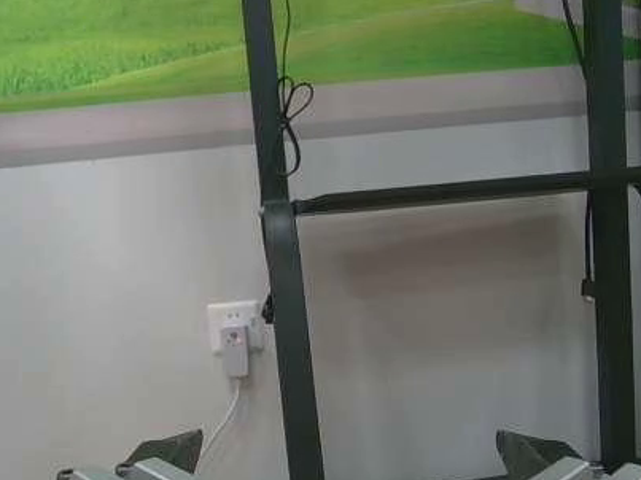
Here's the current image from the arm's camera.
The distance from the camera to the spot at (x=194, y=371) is 1030mm.
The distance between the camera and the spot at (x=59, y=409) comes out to 1018mm.
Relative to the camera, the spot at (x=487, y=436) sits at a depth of 1069mm.
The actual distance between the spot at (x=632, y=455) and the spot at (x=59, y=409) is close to 948mm.
